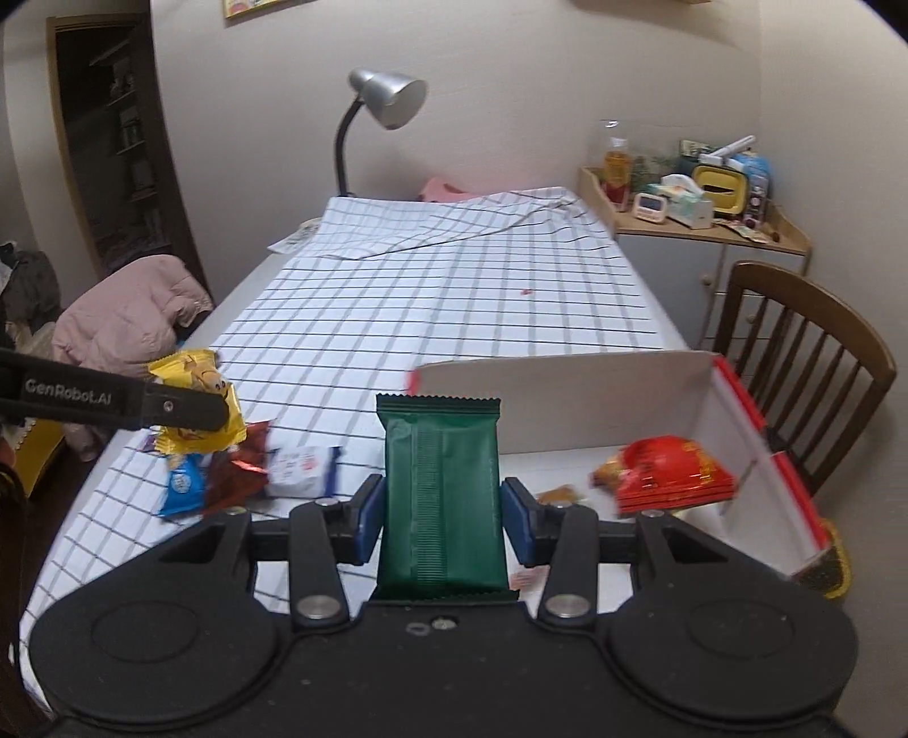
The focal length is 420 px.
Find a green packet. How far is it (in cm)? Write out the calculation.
Location: (442, 539)
Edge pixels: (387, 497), (498, 497)
Size in pixels = 498 − 387 = 111 px
Physical size ≈ 3.4 cm
Depth = focal length × physical size / size in pixels = 420 × 3.4 / 111 = 12.9 cm
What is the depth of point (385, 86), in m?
0.71
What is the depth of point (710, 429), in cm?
34.0
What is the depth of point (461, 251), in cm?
81.2
